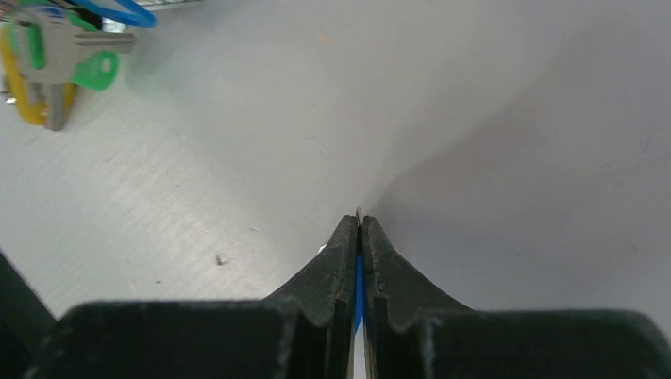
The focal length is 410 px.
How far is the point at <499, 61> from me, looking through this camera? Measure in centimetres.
Its depth is about 15.9 centimetres.

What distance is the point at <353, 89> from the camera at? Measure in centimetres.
Maybe 16.6 centimetres.

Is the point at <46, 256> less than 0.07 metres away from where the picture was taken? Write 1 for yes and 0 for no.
0

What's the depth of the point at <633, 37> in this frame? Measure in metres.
Maybe 0.154 metres.

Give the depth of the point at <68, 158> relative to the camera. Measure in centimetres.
17.8 centimetres, roughly.

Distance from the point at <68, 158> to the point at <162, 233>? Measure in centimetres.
My estimate is 5.2 centimetres.

